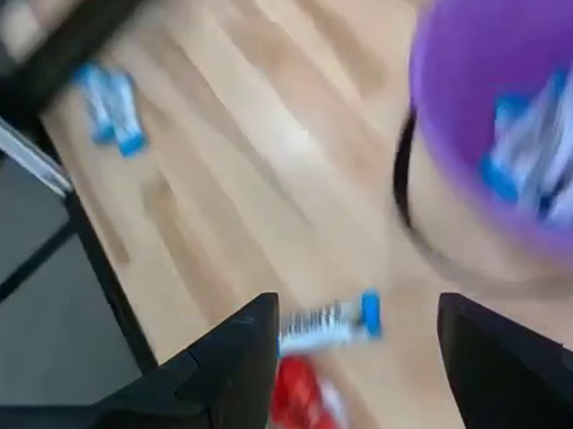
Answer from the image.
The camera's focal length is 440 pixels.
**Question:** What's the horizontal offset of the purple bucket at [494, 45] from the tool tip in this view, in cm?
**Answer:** From here, 9.0 cm to the right.

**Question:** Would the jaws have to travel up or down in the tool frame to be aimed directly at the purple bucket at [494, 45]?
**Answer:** Go up.

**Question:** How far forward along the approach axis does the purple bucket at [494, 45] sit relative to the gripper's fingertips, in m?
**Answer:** Close to 0.195 m.

